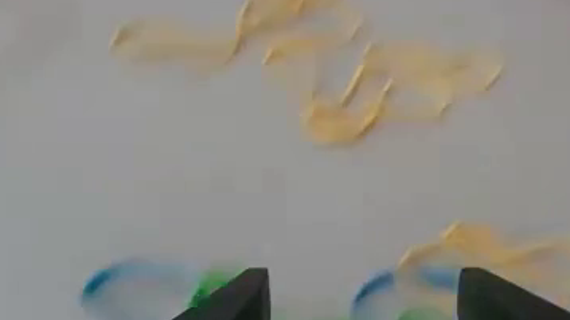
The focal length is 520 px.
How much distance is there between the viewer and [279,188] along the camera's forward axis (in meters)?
0.260

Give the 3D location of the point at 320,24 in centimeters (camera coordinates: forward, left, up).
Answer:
(34.5, -2.4, 8.8)

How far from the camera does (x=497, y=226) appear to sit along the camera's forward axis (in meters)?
0.244

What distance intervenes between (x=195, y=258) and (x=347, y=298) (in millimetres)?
71

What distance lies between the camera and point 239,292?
9.1 centimetres

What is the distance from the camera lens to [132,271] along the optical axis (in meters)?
0.230

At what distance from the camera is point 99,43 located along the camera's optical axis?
33.2cm

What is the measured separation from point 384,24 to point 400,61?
3.7 centimetres

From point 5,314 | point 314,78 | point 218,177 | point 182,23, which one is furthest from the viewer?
point 182,23

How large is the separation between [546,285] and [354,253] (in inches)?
3.50

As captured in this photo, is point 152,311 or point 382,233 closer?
point 152,311

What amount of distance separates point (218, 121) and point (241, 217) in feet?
0.214

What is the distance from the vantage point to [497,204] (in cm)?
25.3

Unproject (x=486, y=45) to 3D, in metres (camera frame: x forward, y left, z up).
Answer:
(0.334, -0.131, 0.074)

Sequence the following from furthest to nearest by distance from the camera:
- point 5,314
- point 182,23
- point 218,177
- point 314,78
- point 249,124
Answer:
1. point 182,23
2. point 314,78
3. point 249,124
4. point 218,177
5. point 5,314

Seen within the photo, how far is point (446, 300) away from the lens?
219 mm

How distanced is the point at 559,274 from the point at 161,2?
29.3 cm

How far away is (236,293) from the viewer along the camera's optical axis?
0.296 ft

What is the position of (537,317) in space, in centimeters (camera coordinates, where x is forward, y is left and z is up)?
(7.6, -3.9, -2.4)

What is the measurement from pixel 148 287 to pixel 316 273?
74 mm

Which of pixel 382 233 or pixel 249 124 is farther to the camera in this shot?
pixel 249 124

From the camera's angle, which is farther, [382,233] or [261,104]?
[261,104]

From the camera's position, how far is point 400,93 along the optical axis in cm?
30.4
